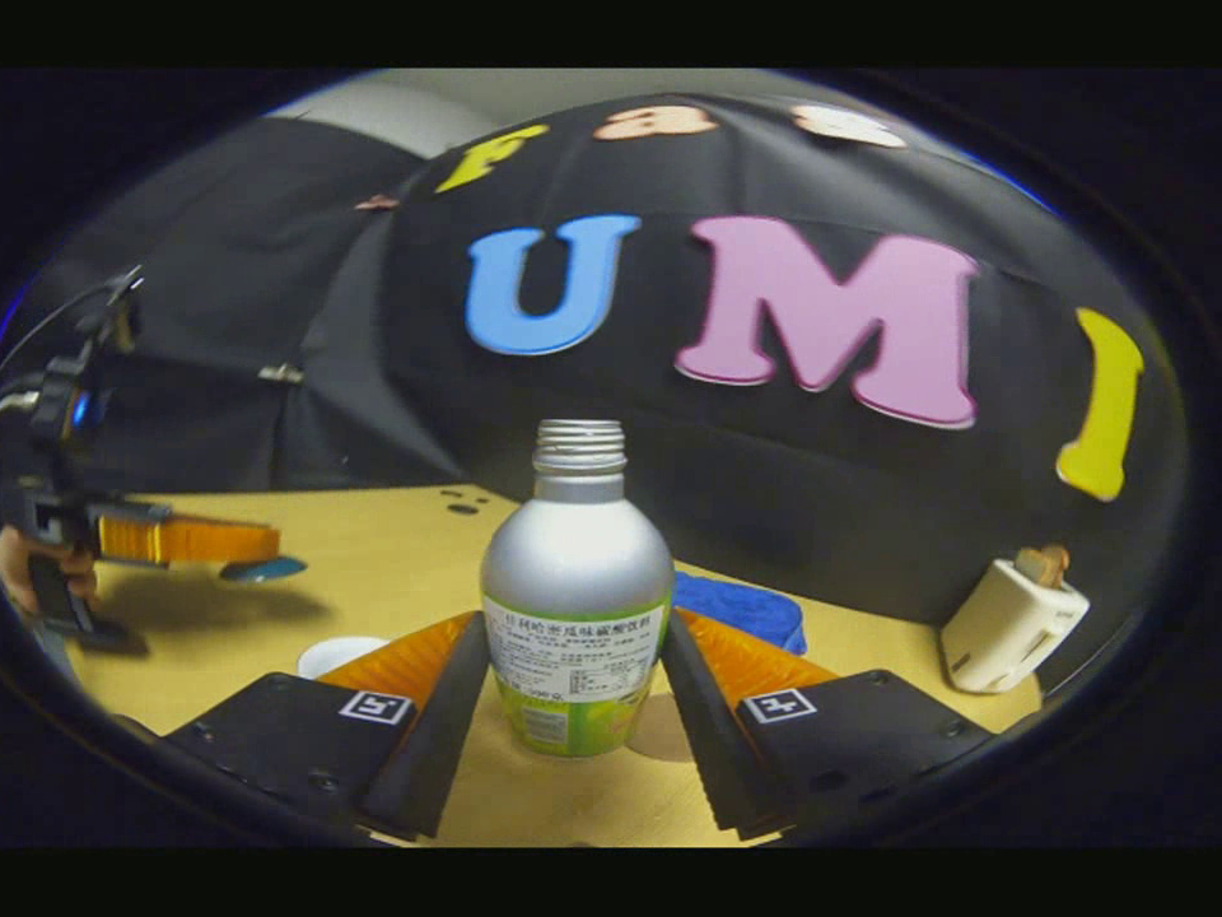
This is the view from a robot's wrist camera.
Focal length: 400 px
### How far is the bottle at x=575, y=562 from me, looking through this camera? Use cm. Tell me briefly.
The z-distance from the camera to the bottle at x=575, y=562 is 10.2 cm.

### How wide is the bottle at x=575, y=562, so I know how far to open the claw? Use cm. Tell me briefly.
Measured across, the bottle at x=575, y=562 comes to 5.5 cm.

